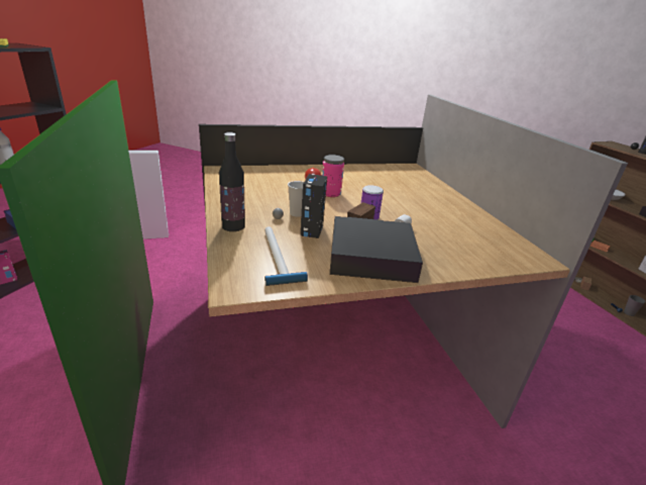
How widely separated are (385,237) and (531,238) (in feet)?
1.860

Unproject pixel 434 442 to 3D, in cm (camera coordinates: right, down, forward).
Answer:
(42.1, 75.2, 148.8)

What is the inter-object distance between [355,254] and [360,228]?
15.6cm

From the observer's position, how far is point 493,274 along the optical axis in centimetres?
115.4

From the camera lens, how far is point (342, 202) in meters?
1.538

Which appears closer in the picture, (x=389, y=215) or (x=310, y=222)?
(x=310, y=222)

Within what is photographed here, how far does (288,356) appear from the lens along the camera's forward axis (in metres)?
1.814

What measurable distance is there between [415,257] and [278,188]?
0.745 metres

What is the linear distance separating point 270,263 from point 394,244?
14.08 inches

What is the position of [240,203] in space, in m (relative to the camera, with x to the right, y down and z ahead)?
(-0.256, -0.121, 1.230)

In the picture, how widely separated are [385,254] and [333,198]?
0.549 meters

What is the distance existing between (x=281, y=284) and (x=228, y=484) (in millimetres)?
765

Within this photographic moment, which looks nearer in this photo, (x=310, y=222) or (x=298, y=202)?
(x=310, y=222)

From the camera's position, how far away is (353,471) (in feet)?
4.485

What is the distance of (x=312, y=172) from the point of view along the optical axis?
164.1 centimetres

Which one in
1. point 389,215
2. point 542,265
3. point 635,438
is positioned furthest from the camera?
point 635,438

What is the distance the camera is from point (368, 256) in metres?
1.058

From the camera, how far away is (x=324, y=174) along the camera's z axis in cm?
154.0

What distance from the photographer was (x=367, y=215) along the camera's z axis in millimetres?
1315

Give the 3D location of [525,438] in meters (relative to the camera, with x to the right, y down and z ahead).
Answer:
(0.786, 0.758, 1.533)

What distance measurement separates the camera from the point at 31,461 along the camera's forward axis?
131.6 centimetres

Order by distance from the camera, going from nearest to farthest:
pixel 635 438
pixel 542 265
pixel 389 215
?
1. pixel 542 265
2. pixel 389 215
3. pixel 635 438

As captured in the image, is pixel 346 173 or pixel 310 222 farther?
pixel 346 173
